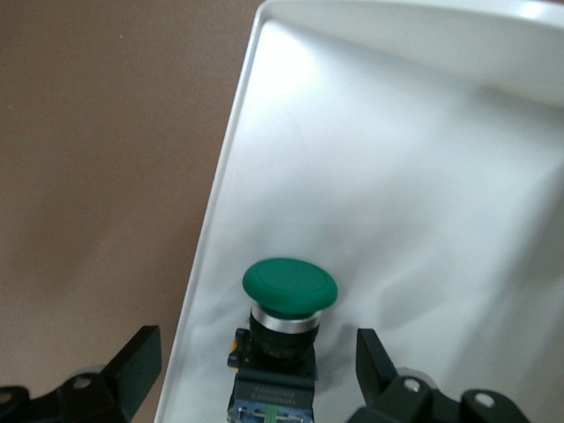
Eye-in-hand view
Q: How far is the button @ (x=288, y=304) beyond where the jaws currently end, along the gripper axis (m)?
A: about 0.026 m
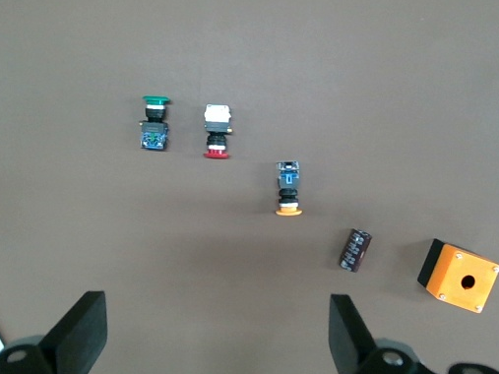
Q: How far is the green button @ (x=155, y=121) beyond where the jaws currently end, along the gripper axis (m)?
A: about 0.419 m
